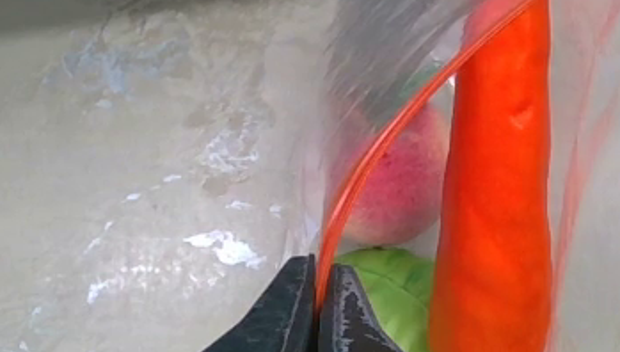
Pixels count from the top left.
depth from camera for the point at [100, 89]
(in cm) No need to be exact. Number only.

42

What is the depth value of the point at [615, 61]? (in cm) No need to be exact. Number only.

41

The point at [249, 260] is how far from the camera? (in cm) No need to be exact. Number only.

40

how far away is the point at [254, 50] from the camera in this shot
(in cm) No need to be exact. Number only.

42

depth of the point at [135, 324]
(in cm) No need to be exact. Number only.

40

